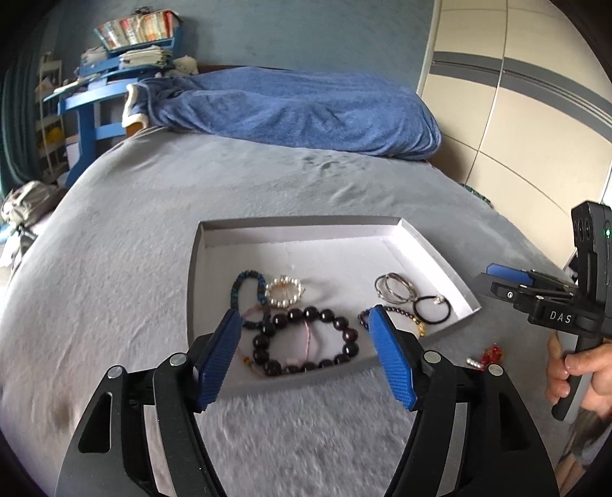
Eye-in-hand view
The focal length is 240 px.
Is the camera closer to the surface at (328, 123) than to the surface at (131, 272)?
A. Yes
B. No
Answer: B.
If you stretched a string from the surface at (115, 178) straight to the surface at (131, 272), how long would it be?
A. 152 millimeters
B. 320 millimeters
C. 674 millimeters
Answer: B.
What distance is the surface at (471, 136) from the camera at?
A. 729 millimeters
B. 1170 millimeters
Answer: B.
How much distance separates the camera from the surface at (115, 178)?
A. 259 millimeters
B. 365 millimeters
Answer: B.
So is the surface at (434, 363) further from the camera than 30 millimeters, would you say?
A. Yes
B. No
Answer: A.
